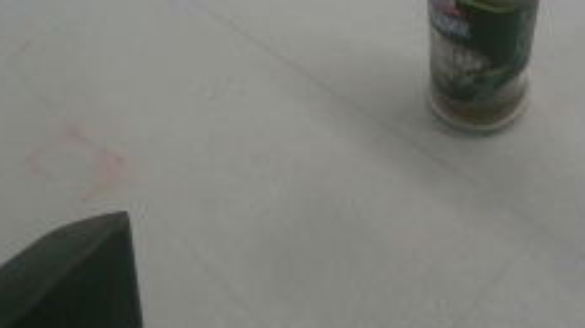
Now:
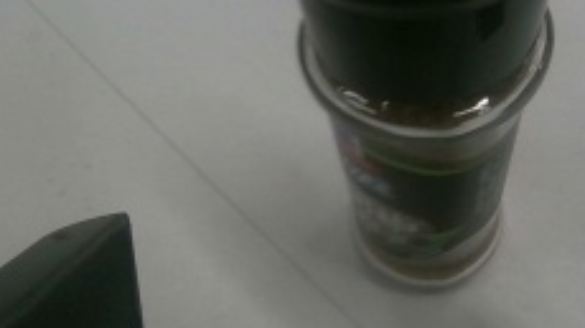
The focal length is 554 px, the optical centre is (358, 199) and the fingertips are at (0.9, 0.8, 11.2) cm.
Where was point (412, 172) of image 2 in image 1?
[484, 9]
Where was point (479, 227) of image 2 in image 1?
[518, 71]
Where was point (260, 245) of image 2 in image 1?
[362, 118]
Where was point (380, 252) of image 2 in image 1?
[450, 103]
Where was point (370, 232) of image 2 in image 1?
[446, 83]
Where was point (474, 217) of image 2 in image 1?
[515, 57]
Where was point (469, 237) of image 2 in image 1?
[511, 79]
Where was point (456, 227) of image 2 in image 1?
[505, 65]
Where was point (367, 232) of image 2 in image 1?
[443, 84]
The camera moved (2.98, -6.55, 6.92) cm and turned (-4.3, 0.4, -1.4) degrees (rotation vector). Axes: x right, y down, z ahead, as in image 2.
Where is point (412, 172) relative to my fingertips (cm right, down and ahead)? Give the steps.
Same point in image 1: (484, 9)
Lens distortion: small
With the camera's turn undone = (484, 9) rotated by (4.3, -0.4, 1.4) degrees = (489, -35)
Disparity in y = -35 − 172 = -207 px
Pixels from centre = -35 − 199 = -234 px
Depth = (focal length × move down − pixels from centre × move ahead) / disparity = (554 × (-6.55) − (-234) × 6.92) / (-207) = (-3628.7 − (-1619.28)) / (-207) = -2009.42 / (-207) = 9.7 cm
Right of the camera = (x − centre x) × depth / focal length = (412 − 358) × 9.7 / 554 = 0.9 cm
Down from the camera = (y − centre y) × depth / focal length = (172 − 199) × 9.7 / 554 = -0.5 cm
From the fingertips = (right, down, depth) − fingertips = (0.9, -0.5, 9.7) − (0.9, 0.8, 11.2) = (0.0, -1.3, -1.5) cm
Between the fingers? maybe
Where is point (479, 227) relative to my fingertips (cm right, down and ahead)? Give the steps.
Same point in image 1: (518, 71)
Lens distortion: small
With the camera's turn undone = (518, 71) rotated by (4.3, -0.4, 1.4) degrees = (521, 31)
Disparity in y = 31 − 227 = -196 px
Pixels from centre = 31 − 199 = -168 px
Depth = (focal length × move down − pixels from centre × move ahead) / disparity = (554 × (-6.55) − (-168) × 6.92) / (-196) = (-3628.7 − (-1162.56)) / (-196) = -2466.14 / (-196) = 12.6 cm
Right of the camera = (x − centre x) × depth / focal length = (479 − 358) × 12.6 / 554 = 2.8 cm
Down from the camera = (y − centre y) × depth / focal length = (227 − 199) × 12.6 / 554 = 0.6 cm
From the fingertips = (right, down, depth) − fingertips = (2.8, 0.6, 12.6) − (0.9, 0.8, 11.2) = (1.9, -0.2, 1.4) cm
Between the fingers? maybe
